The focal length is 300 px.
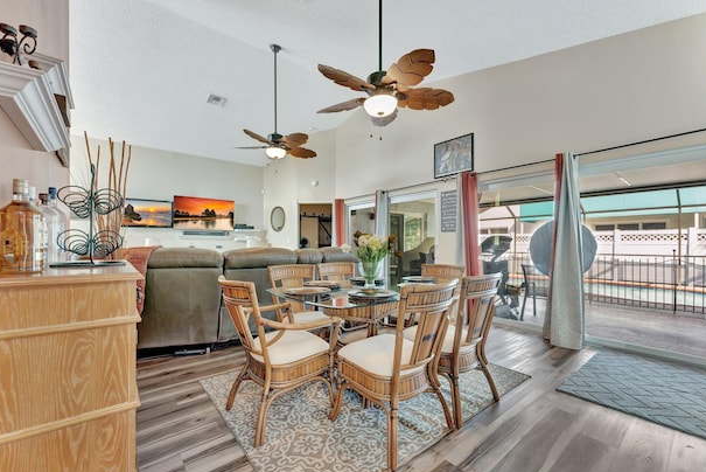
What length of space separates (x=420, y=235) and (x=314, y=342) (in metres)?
3.98

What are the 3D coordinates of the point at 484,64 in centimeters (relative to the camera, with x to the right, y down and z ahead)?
(177, -230, 409)

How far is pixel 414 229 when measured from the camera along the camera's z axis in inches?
223

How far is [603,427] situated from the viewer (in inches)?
75.1

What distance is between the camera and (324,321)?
1.98 meters

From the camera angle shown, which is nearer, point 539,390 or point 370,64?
point 539,390

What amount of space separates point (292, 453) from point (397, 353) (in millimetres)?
812

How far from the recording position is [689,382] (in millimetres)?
2508

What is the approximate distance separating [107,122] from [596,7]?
771 centimetres

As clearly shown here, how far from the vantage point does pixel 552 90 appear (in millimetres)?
3649

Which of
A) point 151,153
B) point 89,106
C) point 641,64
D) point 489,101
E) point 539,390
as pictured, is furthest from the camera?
point 151,153

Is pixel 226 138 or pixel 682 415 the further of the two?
pixel 226 138

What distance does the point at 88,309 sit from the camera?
0.99 m

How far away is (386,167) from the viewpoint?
18.9 feet

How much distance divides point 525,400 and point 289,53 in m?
5.18

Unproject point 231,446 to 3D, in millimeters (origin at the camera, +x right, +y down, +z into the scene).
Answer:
(-687, 1190, 1648)

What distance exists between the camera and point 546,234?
12.9 feet

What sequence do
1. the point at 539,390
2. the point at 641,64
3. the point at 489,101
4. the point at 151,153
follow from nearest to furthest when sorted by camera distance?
the point at 539,390
the point at 641,64
the point at 489,101
the point at 151,153

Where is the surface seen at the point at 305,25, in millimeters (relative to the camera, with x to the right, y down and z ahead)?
(-601, -2612, 3725)

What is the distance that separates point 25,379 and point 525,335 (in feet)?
14.1

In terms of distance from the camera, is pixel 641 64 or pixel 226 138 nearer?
pixel 641 64

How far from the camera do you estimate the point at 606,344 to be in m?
3.32

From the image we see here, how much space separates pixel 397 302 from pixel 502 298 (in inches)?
120
